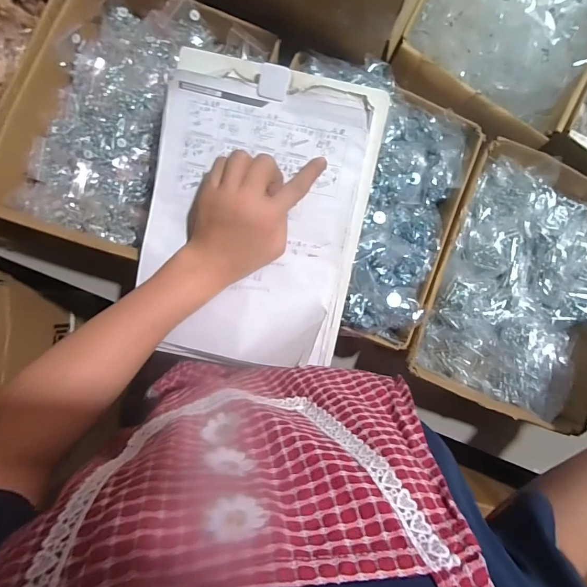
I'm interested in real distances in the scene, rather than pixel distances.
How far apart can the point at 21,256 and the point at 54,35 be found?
0.963 feet

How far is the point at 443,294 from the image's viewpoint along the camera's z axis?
1.534 feet

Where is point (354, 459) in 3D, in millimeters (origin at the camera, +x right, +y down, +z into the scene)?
(39, 103, 238)

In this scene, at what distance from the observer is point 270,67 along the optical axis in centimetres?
36.7

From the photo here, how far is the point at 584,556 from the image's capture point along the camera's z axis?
0.373 metres

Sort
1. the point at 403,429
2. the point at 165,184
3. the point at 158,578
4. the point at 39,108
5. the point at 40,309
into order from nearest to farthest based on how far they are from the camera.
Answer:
1. the point at 158,578
2. the point at 403,429
3. the point at 165,184
4. the point at 39,108
5. the point at 40,309

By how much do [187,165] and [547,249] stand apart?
465 mm

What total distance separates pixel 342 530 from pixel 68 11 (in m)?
0.578

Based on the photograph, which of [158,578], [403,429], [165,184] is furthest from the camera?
[165,184]

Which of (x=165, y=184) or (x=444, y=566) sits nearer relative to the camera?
(x=444, y=566)

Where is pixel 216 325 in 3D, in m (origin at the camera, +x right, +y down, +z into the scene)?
(-0.081, 0.032, 0.405)

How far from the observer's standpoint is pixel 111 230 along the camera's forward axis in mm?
469

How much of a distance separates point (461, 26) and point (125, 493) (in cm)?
59.3

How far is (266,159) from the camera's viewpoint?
0.353m

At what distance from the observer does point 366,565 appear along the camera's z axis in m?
0.192

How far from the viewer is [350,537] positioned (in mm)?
205

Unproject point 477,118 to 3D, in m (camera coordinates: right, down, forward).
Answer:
(0.248, -0.237, 0.468)

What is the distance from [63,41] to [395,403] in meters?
0.536

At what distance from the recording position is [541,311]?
1.594ft

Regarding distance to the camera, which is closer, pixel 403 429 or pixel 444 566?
pixel 444 566

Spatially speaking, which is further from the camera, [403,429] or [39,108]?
[39,108]

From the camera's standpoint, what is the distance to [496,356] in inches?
18.63

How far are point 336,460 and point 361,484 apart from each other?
0.067 feet
